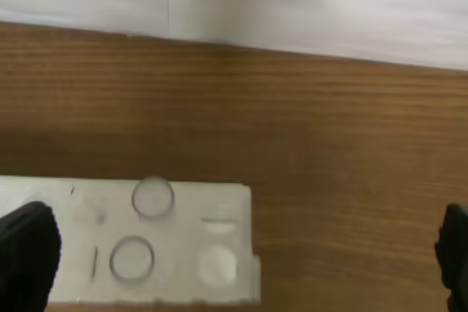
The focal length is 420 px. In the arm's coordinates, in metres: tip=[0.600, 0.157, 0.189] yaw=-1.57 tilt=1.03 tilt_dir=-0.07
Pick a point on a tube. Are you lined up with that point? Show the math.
Tube: at (152, 196)
Going straight down, the gripper lands at: (218, 288)
Error right in the picture ≈ -0.035 m
Error up in the picture ≈ 0.040 m
Picture right, in the arm's axes = (cos(yaw), sin(yaw)) = (cos(-1.57), sin(-1.57)) = (0.001, -1.000)
Picture up, in the arm's axes = (-sin(yaw), cos(yaw)) = (1.000, 0.001)
Move = error right × picture right + error up × picture up = -0.035 × (0.001, -1.000) + 0.040 × (1.000, 0.001) = (0.040, 0.035) m
Goal = tip + move = (0.600, 0.157) + (0.040, 0.035) = (0.640, 0.192) m
Distance to move = √(0.040² + 0.035²) = 0.053 m
Lined up (within 0.02 m)? 0.053 ≥ 0.02, so no
